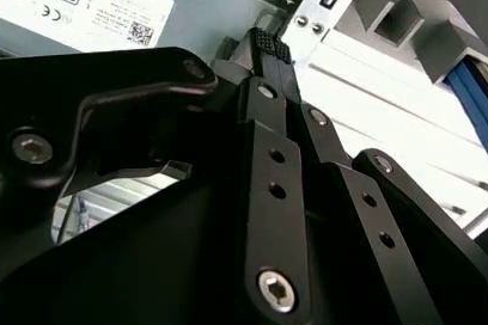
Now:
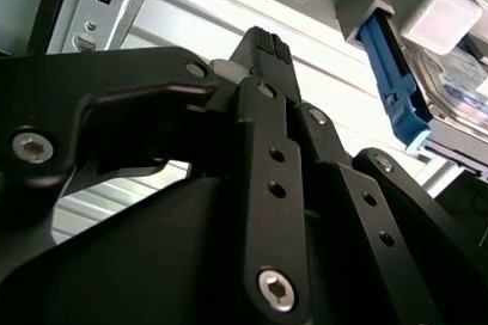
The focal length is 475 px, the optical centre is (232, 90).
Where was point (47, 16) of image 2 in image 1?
hidden
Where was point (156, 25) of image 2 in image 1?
hidden
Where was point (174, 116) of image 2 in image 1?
on the gripper
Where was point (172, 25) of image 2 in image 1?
hidden
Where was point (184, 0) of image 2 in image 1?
hidden
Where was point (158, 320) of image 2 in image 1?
on the gripper
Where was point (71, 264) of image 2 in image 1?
on the gripper
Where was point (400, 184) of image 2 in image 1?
on the gripper
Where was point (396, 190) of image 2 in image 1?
on the gripper
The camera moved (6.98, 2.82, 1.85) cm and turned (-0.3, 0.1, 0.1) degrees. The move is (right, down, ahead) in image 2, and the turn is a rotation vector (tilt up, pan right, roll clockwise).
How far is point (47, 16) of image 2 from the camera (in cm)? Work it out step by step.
Match in image 1: hidden, so can't triangulate
Depth: about 19.2 cm
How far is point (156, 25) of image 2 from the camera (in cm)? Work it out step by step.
Match in image 1: hidden, so can't triangulate
Depth: about 38.2 cm
